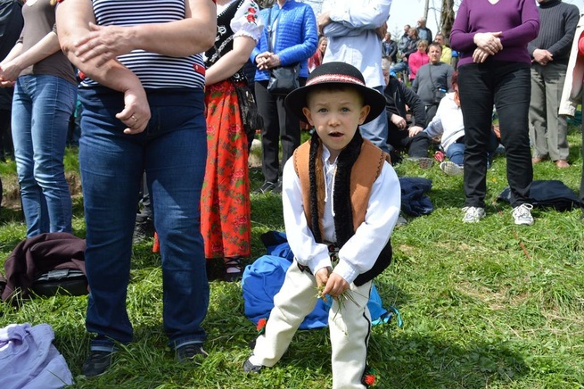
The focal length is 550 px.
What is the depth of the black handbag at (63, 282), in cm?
349.2
